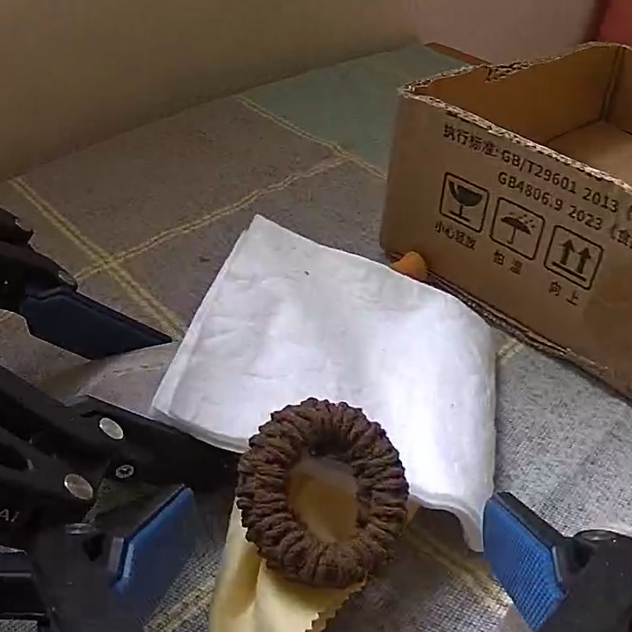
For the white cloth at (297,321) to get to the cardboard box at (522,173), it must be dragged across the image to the right.
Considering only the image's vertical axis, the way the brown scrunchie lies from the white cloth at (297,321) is down.
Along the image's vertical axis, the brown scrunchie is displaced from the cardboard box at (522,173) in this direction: down.
